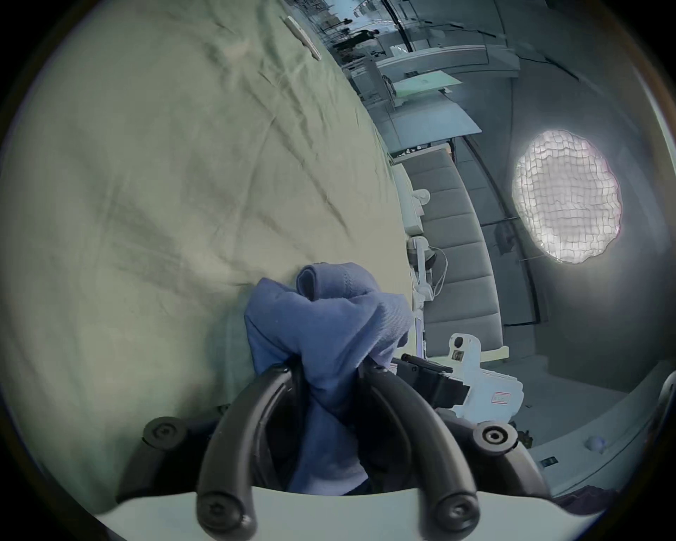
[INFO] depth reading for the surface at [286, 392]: 7 centimeters
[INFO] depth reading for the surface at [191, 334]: 7 centimeters
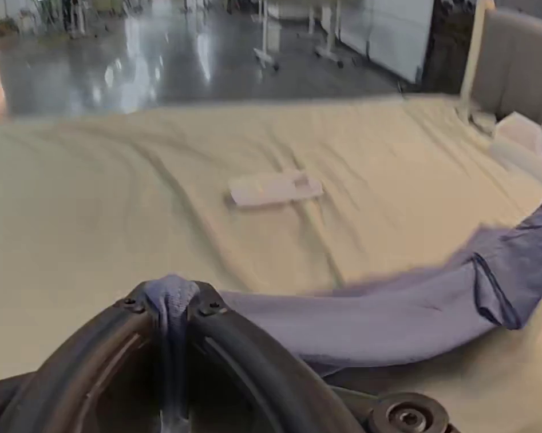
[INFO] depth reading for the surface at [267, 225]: 46 centimeters
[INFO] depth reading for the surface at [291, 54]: 335 centimeters
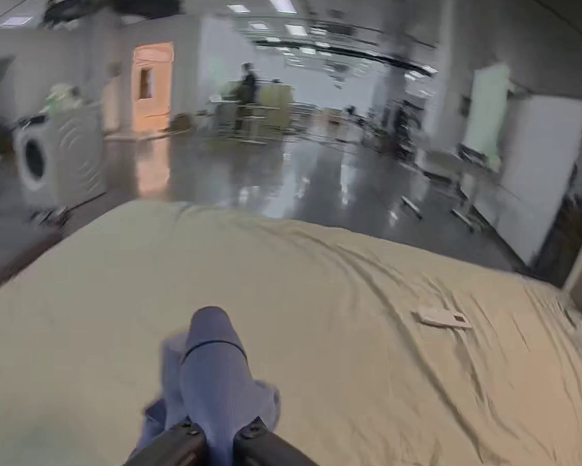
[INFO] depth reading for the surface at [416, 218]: 297 centimeters
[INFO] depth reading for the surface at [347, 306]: 63 centimeters
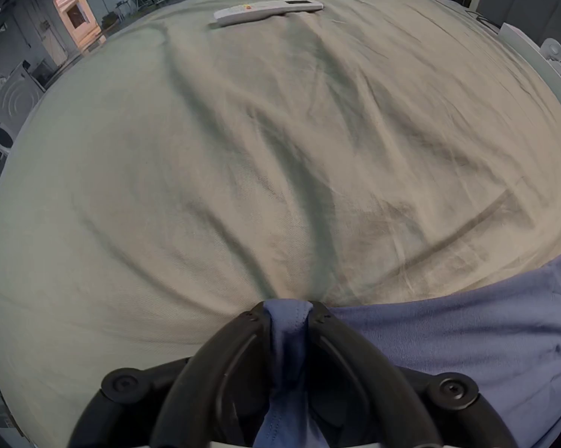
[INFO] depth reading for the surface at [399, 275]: 9 centimeters
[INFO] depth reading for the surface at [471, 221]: 9 centimeters
